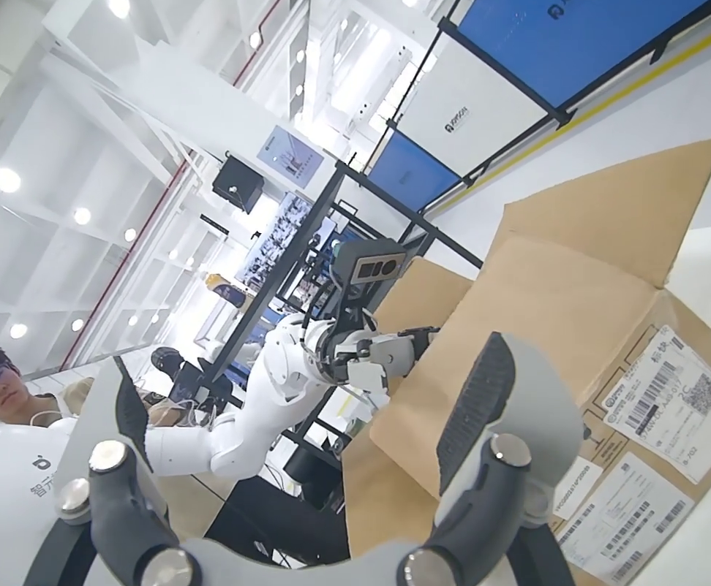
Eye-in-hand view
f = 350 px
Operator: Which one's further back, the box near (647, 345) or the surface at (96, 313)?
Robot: Looks like the surface at (96, 313).
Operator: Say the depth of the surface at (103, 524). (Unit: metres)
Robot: Its depth is about 0.057 m.
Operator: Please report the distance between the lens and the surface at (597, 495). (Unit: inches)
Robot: The camera is 11.1 in from the surface at (597, 495).
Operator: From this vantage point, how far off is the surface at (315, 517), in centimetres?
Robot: Depth: 99.0 cm.
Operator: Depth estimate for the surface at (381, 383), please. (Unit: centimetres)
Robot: I'd say 32.4 cm.
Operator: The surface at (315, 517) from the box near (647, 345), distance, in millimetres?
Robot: 1010 mm or so.
